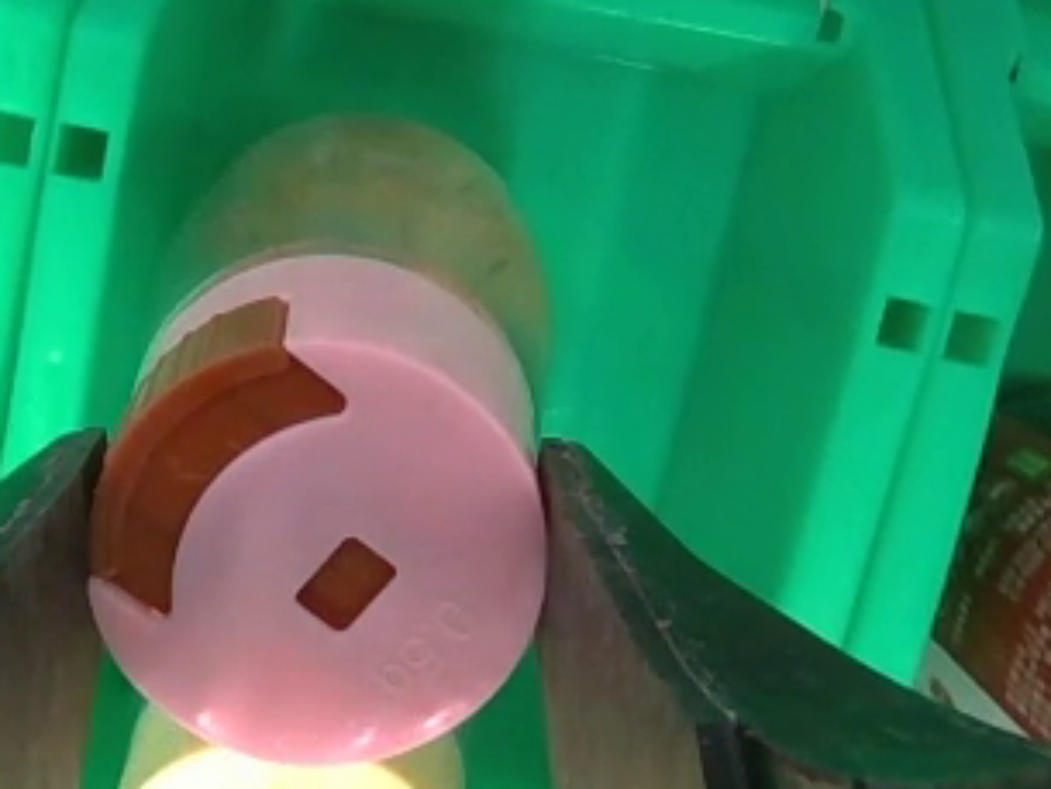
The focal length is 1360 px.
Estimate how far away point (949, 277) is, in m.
0.179
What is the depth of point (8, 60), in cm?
17.5
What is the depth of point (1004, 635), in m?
0.190
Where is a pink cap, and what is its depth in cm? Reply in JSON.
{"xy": [360, 563], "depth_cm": 13.2}
